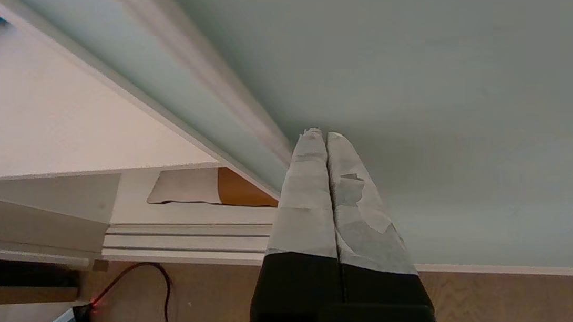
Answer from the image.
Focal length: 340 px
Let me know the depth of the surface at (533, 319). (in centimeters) 74.5 cm
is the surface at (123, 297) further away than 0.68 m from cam Yes
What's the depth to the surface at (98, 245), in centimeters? 103.5 cm
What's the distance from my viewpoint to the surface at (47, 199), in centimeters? 87.8 cm
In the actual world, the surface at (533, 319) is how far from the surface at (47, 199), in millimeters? 1212 mm
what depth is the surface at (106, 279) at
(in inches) 42.7 in
